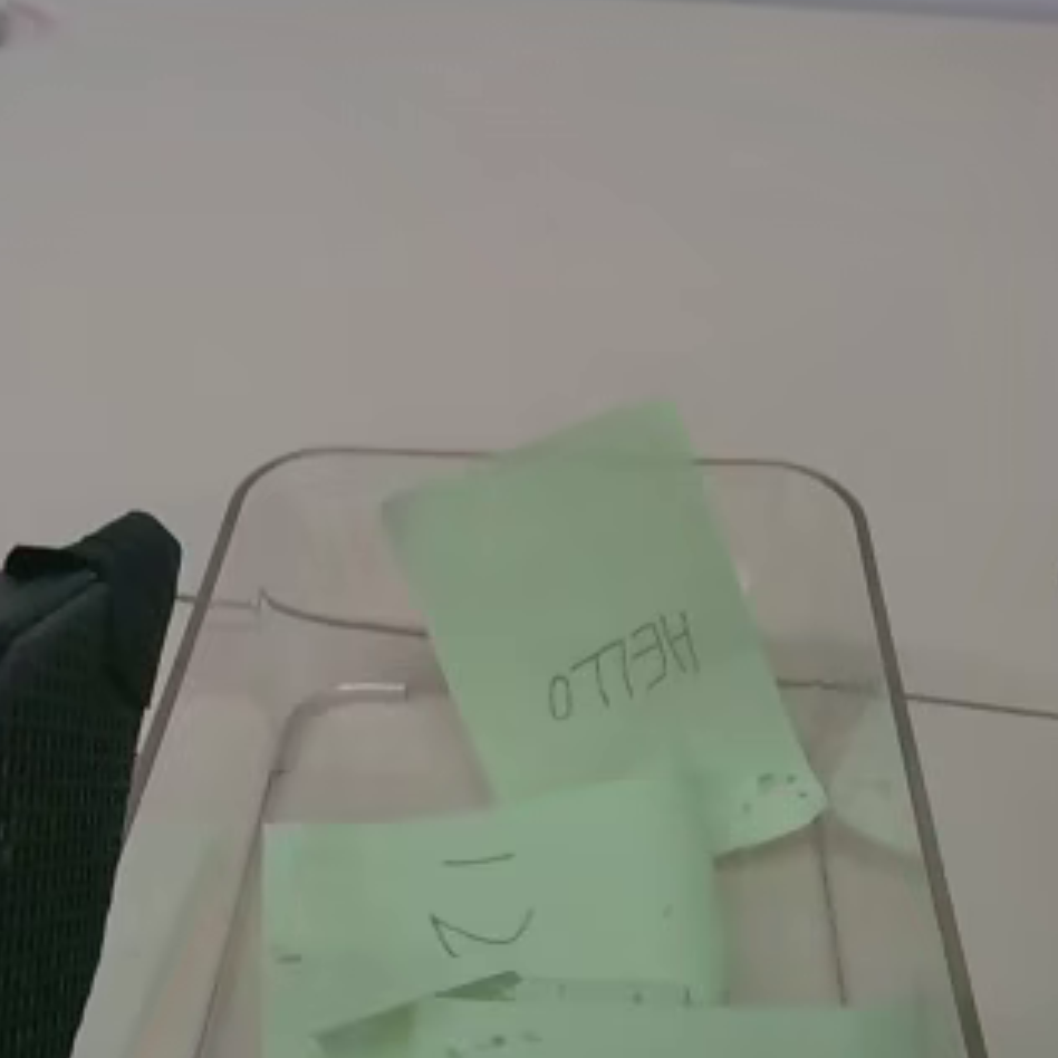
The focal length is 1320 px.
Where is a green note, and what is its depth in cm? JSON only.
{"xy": [600, 654], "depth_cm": 21.0}
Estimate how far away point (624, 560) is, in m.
0.21
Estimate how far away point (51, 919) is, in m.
0.08
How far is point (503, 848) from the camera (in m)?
0.20
